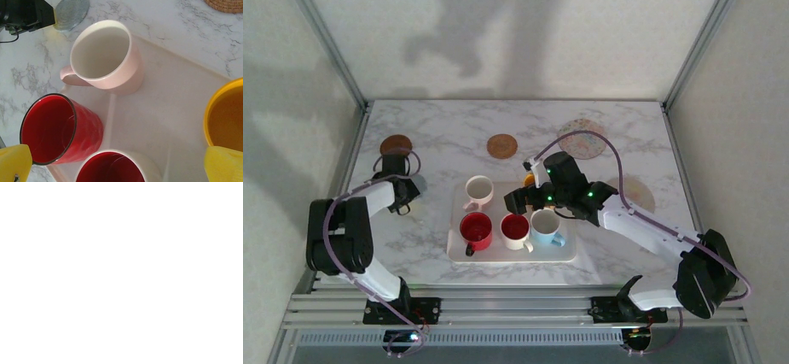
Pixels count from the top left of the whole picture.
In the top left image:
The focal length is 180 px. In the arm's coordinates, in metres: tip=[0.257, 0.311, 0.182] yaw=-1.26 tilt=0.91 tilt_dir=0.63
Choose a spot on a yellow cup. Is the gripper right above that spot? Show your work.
Yellow cup: at (237, 117)
Where the gripper would land: (164, 160)
Offset right in the image ≈ 0.093 m
Offset up in the image ≈ 0.048 m
Image right, in the arm's axes = (cos(yaw), sin(yaw)) = (cos(-1.26), sin(-1.26)) = (0.306, -0.952)
Image up, in the arm's axes = (-sin(yaw), cos(yaw)) = (0.952, 0.306)
Move = offset right · image right + offset up · image up = 0.093 · (0.306, -0.952) + 0.048 · (0.952, 0.306) = (0.074, -0.074) m
Goal = tip + move = (0.257, 0.311) + (0.074, -0.074) = (0.331, 0.237) m
Length of the move = √(0.074² + (-0.074)²) = 0.105 m
Lined up (within 0.02 m)? 0.105 ≥ 0.02, so no
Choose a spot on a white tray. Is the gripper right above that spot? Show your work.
White tray: at (174, 107)
Where the gripper would land: (164, 160)
Offset right in the image ≈ 0.022 m
Offset up in the image ≈ 0.070 m
Image right, in the arm's axes = (cos(yaw), sin(yaw)) = (cos(-1.26), sin(-1.26)) = (0.306, -0.952)
Image up, in the arm's axes = (-sin(yaw), cos(yaw)) = (0.952, 0.306)
Move = offset right · image right + offset up · image up = 0.022 · (0.306, -0.952) + 0.070 · (0.952, 0.306) = (0.073, 0.000) m
Goal = tip + move = (0.257, 0.311) + (0.073, 0.000) = (0.330, 0.311) m
Length of the move = √(0.073² + 0.000²) = 0.073 m
Lined up (within 0.02 m)? 0.073 ≥ 0.02, so no
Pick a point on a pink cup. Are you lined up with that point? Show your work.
Pink cup: at (103, 58)
Where the gripper would land: (164, 160)
Offset right in the image ≈ -0.066 m
Offset up in the image ≈ 0.140 m
Image right, in the arm's axes = (cos(yaw), sin(yaw)) = (cos(-1.26), sin(-1.26)) = (0.306, -0.952)
Image up, in the arm's axes = (-sin(yaw), cos(yaw)) = (0.952, 0.306)
Move = offset right · image right + offset up · image up = -0.066 · (0.306, -0.952) + 0.140 · (0.952, 0.306) = (0.113, 0.106) m
Goal = tip + move = (0.257, 0.311) + (0.113, 0.106) = (0.370, 0.417) m
Length of the move = √(0.113² + 0.106²) = 0.155 m
Lined up (within 0.02 m)? 0.155 ≥ 0.02, so no
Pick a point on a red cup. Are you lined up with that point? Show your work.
Red cup: at (59, 127)
Where the gripper would land: (164, 160)
Offset right in the image ≈ -0.162 m
Offset up in the image ≈ 0.050 m
Image right, in the arm's axes = (cos(yaw), sin(yaw)) = (cos(-1.26), sin(-1.26)) = (0.306, -0.952)
Image up, in the arm's axes = (-sin(yaw), cos(yaw)) = (0.952, 0.306)
Move = offset right · image right + offset up · image up = -0.162 · (0.306, -0.952) + 0.050 · (0.952, 0.306) = (-0.002, 0.170) m
Goal = tip + move = (0.257, 0.311) + (-0.002, 0.170) = (0.255, 0.481) m
Length of the move = √((-0.002)² + 0.170²) = 0.170 m
Lined up (within 0.02 m)? 0.170 ≥ 0.02, so no
